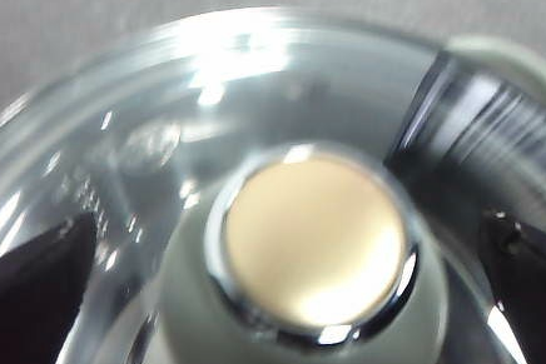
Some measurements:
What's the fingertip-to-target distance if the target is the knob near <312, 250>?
It measures 0.8 centimeters.

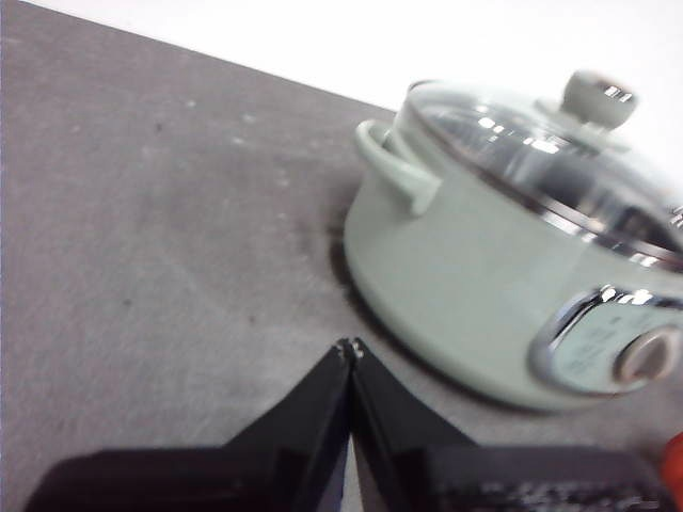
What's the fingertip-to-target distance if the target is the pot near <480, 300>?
It measures 16.5 centimeters.

